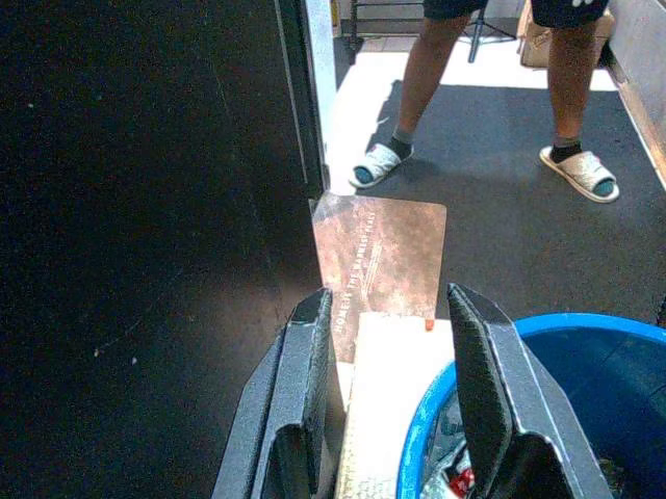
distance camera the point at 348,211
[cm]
~121.0 centimetres
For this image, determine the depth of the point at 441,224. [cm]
~115.3 centimetres
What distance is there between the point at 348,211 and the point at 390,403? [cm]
~67.5 centimetres
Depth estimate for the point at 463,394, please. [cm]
~9.4 centimetres
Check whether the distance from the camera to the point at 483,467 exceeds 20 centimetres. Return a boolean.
false
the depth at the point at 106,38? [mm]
~132 millimetres
